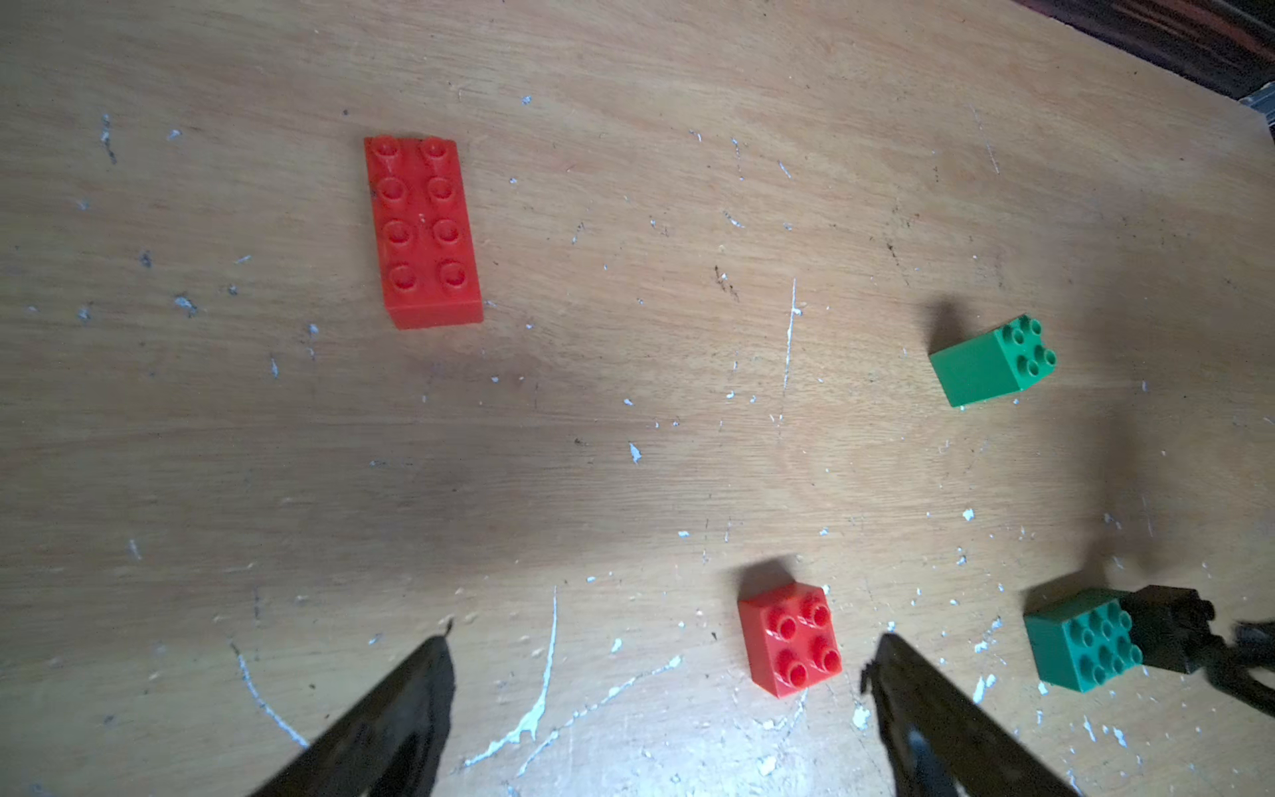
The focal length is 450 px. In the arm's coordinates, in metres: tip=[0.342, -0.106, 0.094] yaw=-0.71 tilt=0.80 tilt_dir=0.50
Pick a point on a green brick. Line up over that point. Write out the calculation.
Green brick: pixel (998, 363)
Spot straight below the gripper: (576, 601)
Gap right in the image ~ 0.207 m
Gap up in the image ~ 0.103 m
Image right, in the arm's axes = (cos(yaw), sin(yaw)) = (cos(-0.71), sin(-0.71)) = (0.758, -0.652)
Image up, in the arm's axes = (-sin(yaw), cos(yaw)) = (0.652, 0.758)
Move = gap right * image right + gap up * image up = 0.207 * (0.758, -0.652) + 0.103 * (0.652, 0.758) = (0.224, -0.057) m
New position = tip + move = (0.342, -0.106) + (0.224, -0.057) = (0.566, -0.163) m
Distance to move = sqrt(0.224**2 + (-0.057)**2) = 0.231 m
Already lined up (within 0.02 m)? 0.231 >= 0.02, so no
